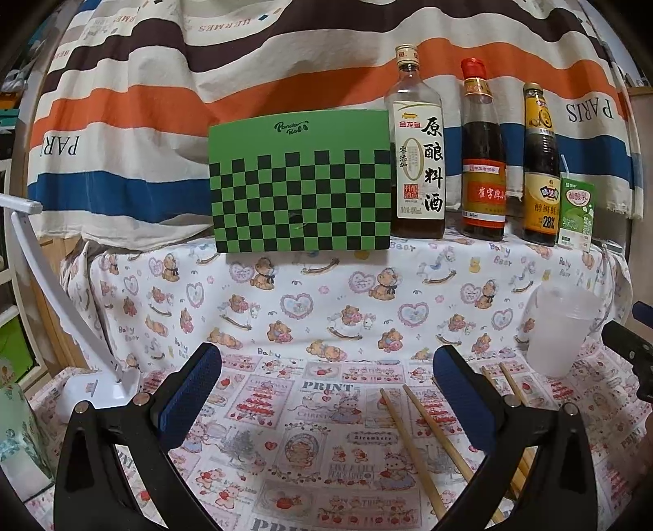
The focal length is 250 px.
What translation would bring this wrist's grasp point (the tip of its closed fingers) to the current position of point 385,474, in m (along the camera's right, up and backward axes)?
(0.046, -0.117, -0.009)

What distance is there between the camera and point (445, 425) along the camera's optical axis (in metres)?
0.179

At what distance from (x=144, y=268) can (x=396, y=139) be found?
0.355 meters

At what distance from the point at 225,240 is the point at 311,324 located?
130mm

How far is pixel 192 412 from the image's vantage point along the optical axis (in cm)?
7.3

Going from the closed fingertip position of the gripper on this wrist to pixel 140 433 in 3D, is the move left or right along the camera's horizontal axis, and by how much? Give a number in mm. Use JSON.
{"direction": "left", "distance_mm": 54}

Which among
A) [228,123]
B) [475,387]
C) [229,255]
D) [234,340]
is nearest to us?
[475,387]

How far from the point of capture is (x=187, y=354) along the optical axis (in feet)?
0.953

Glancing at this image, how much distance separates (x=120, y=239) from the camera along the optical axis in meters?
0.255

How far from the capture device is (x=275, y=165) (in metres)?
0.207

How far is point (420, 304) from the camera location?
0.264 meters

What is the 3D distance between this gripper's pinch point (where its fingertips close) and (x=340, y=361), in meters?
0.181

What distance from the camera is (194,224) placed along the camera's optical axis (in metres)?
0.315

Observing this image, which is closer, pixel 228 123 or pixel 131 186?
pixel 228 123

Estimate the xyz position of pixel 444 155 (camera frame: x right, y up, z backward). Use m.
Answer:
(0.137, 0.133, -0.241)

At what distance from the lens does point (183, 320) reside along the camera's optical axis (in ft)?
0.944

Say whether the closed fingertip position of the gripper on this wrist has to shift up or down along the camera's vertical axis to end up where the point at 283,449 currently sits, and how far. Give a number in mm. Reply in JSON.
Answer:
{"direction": "down", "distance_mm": 111}

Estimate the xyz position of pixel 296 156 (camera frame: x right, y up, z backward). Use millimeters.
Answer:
(-25, 102, -203)

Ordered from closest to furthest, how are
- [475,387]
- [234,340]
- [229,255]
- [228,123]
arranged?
1. [475,387]
2. [228,123]
3. [229,255]
4. [234,340]

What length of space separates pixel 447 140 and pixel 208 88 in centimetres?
32.1

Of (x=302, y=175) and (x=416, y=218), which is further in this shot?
(x=416, y=218)

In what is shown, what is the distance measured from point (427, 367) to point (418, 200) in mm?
194

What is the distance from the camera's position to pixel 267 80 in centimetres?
23.4

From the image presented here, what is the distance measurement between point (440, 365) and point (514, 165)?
33.0 cm

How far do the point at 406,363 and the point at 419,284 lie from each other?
0.099m

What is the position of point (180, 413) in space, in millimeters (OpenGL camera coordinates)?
(-49, -48, -65)

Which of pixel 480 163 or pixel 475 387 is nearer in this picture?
pixel 475 387
